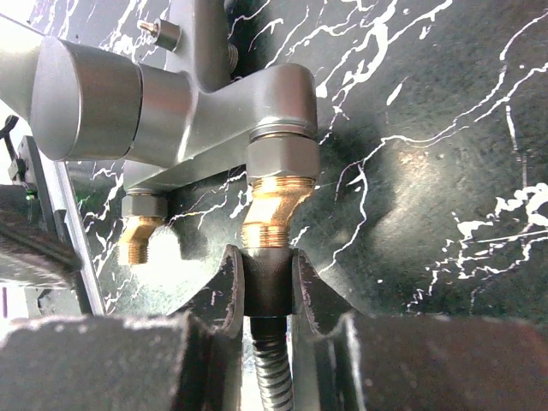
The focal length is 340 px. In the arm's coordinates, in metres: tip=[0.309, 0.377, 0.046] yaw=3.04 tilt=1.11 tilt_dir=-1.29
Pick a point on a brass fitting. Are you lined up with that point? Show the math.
Brass fitting: pixel (278, 196)
Going straight down, the gripper lands at: (311, 251)
Offset right in the image ~ 0.018 m (measured in the arm's xy plane; from this camera angle, the point appears left of the landing spot)
Offset up in the image ~ 0.021 m
Image right, in the arm's axes = (cos(yaw), sin(yaw)) = (cos(3.04), sin(3.04)) = (-0.995, 0.101)
Image up, in the arm's axes = (-sin(yaw), cos(yaw)) = (-0.101, -0.995)
Move = offset right * image right + offset up * image up = 0.018 * (-0.995, 0.101) + 0.021 * (-0.101, -0.995) = (-0.020, -0.019) m
Goal = tip + move = (0.309, 0.377) + (-0.020, -0.019) = (0.289, 0.358) m
Distance to move = sqrt((-0.020)**2 + (-0.019)**2) = 0.028 m
Lined up (within 0.02 m)? 0.028 >= 0.02, so no
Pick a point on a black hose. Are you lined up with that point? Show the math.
Black hose: pixel (267, 330)
Going straight down, the gripper lands at: (311, 251)
Offset right in the image ~ 0.014 m (measured in the arm's xy plane; from this camera angle, the point appears left of the landing spot)
Offset up in the image ~ -0.028 m
Image right, in the arm's axes = (cos(yaw), sin(yaw)) = (cos(3.04), sin(3.04)) = (-0.995, 0.101)
Image up, in the arm's axes = (-sin(yaw), cos(yaw)) = (-0.101, -0.995)
Move = offset right * image right + offset up * image up = 0.014 * (-0.995, 0.101) + (-0.028) * (-0.101, -0.995) = (-0.011, 0.029) m
Goal = tip + move = (0.309, 0.377) + (-0.011, 0.029) = (0.298, 0.406) m
Distance to move = sqrt((-0.011)**2 + 0.029**2) = 0.031 m
Lined up (within 0.02 m)? 0.031 >= 0.02, so no
